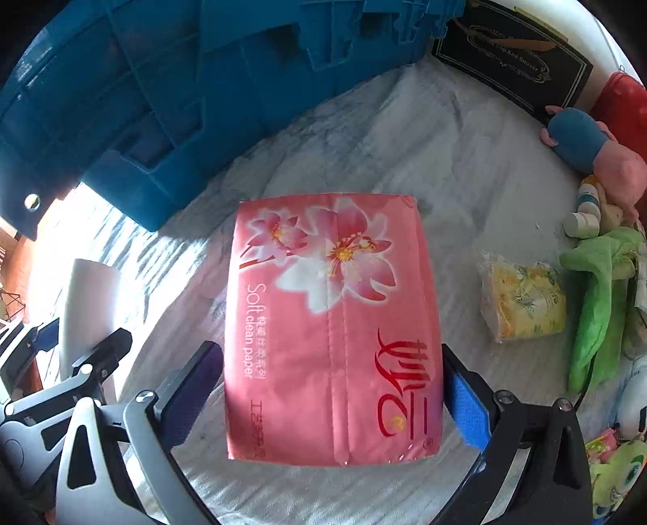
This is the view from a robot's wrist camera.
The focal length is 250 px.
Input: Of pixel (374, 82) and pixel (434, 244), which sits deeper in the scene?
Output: Pixel (374, 82).
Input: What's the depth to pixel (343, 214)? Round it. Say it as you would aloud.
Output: Four inches.
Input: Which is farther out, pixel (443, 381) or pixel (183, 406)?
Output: Pixel (443, 381).
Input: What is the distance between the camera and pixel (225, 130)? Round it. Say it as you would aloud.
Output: Six inches.
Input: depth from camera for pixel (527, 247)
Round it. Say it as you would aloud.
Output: Six inches.
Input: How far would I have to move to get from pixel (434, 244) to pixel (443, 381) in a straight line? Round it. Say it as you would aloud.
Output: Four inches.
